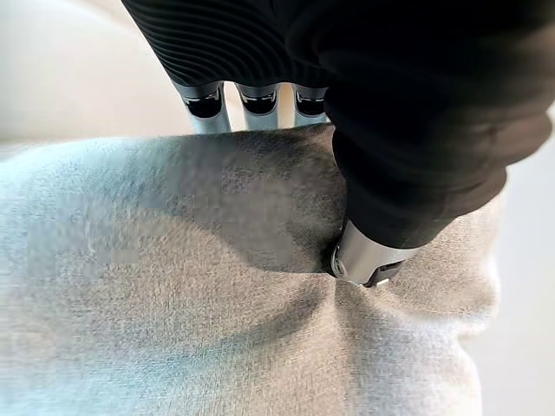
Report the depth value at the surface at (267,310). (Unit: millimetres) 95
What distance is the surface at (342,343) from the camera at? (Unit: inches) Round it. 4
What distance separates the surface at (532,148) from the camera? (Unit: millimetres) 53
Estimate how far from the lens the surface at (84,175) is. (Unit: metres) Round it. 0.09
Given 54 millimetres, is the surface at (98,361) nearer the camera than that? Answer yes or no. no
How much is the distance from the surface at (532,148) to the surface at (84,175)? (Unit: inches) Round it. 5
